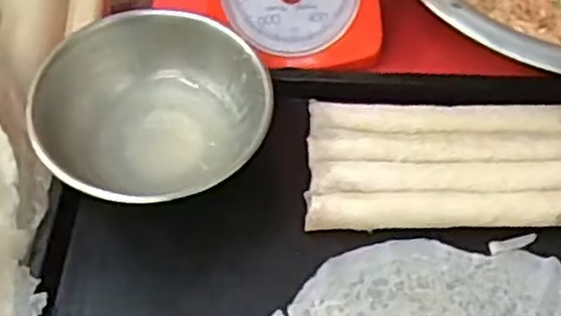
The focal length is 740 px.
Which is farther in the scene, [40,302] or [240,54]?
[240,54]

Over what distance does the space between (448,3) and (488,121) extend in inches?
3.51

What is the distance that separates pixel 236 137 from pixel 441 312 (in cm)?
18.4

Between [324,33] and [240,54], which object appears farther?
[324,33]

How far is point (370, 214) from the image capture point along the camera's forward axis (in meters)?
0.486

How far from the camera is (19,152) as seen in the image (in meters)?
0.491

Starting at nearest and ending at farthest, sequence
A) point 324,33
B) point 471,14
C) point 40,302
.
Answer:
point 40,302
point 471,14
point 324,33

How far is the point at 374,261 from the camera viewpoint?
0.486 m

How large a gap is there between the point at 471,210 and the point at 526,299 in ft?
0.217

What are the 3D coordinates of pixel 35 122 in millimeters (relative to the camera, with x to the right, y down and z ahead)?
(-158, -23, 485)

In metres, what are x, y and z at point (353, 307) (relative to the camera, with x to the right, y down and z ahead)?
(0.046, 0.095, 0.470)

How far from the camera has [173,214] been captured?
0.512 meters

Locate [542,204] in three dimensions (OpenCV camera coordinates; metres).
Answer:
(0.174, 0.031, 0.487)

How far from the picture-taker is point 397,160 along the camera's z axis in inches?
20.15

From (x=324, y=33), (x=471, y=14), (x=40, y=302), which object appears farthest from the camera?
(x=324, y=33)

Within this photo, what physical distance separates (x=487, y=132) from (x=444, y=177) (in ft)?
0.177

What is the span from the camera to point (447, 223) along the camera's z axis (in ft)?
1.608

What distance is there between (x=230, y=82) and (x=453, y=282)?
20.8 cm

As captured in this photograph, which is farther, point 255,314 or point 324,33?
point 324,33

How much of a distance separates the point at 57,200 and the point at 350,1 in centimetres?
26.2

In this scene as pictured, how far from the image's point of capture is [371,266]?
48.5cm

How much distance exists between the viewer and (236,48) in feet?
1.699

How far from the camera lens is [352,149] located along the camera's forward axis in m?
0.514
